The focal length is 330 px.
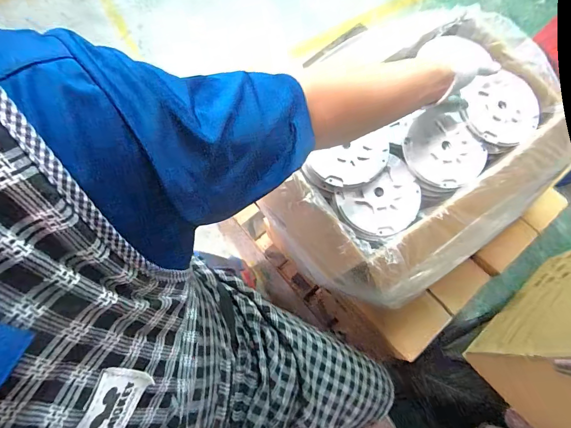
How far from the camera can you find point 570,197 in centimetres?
127.5

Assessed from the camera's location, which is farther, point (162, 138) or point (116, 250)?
point (162, 138)

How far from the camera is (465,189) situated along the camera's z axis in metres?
0.507

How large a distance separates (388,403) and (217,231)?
2.867 ft

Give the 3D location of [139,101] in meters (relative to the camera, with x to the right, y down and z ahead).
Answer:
(-0.076, -0.058, 0.170)

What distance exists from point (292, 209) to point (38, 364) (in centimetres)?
40.4

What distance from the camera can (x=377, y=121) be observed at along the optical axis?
0.392m

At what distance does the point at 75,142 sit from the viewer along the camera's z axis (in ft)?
0.484

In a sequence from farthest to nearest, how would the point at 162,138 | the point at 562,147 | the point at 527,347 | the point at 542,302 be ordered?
1. the point at 562,147
2. the point at 542,302
3. the point at 527,347
4. the point at 162,138

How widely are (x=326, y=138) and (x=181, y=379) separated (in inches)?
11.38

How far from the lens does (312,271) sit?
0.573 meters

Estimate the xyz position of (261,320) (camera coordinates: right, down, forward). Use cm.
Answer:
(-3.5, 15.2, 46.6)

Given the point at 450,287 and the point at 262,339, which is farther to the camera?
the point at 450,287

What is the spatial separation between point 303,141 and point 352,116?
10.1 cm

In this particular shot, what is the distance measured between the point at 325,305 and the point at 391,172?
65.9 centimetres

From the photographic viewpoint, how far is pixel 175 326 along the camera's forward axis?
0.232 m

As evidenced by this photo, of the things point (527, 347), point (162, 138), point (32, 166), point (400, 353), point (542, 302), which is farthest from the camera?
point (400, 353)

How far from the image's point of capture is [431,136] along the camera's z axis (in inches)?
21.21

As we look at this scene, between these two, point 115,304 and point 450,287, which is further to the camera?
point 450,287

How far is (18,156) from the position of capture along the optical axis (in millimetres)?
124

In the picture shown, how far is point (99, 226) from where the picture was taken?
148 mm

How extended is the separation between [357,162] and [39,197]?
46.1 centimetres

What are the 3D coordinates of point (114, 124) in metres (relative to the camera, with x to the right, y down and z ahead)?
(-0.081, -0.043, 0.156)
